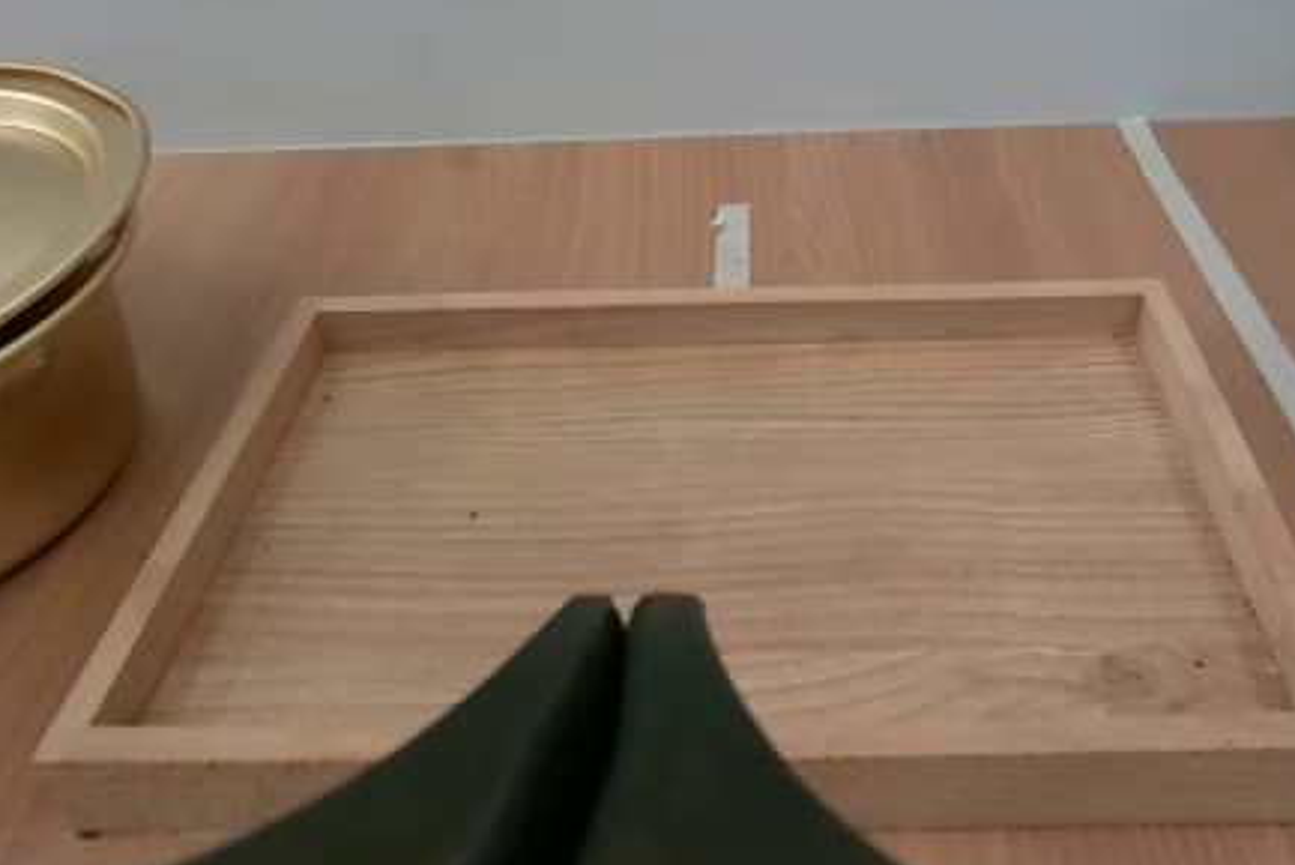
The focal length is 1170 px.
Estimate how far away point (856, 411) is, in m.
0.323
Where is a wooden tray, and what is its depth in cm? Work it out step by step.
Position in the image: (970, 516)
Edge pixels: (141, 571), (1292, 549)
Span in pixels = sqrt((1292 - 141)^2 + (571 - 549)^2) = 1151 px
Real span: about 25.9 cm
Depth = focal length * real span / span in pixels = 1170 * 25.9 / 1151 = 26.3 cm
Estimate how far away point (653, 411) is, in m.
0.326
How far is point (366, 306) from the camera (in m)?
0.346
